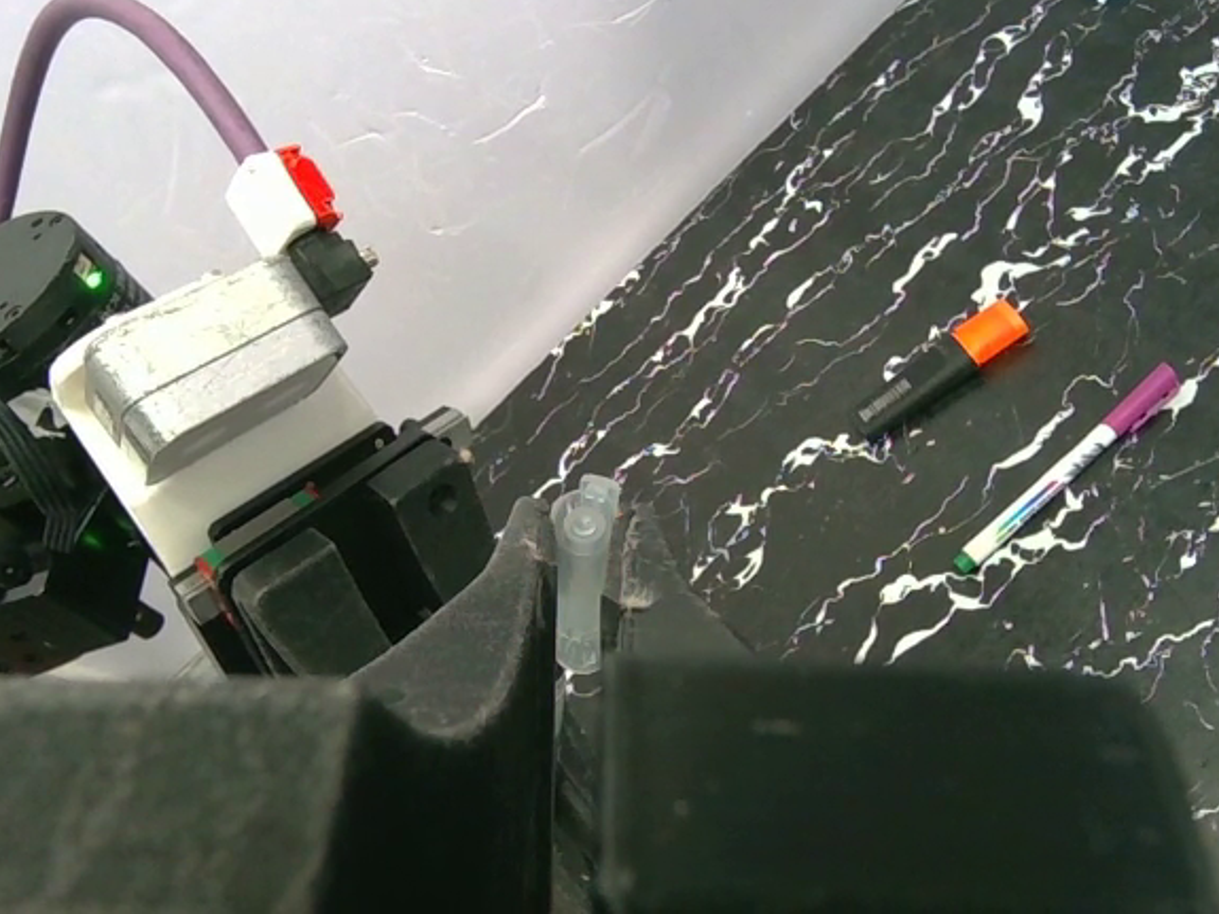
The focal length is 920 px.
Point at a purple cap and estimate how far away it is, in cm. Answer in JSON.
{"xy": [1147, 395], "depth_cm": 44.3}
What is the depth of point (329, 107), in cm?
59.1
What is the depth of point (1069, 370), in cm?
48.2
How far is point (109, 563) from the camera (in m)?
0.29
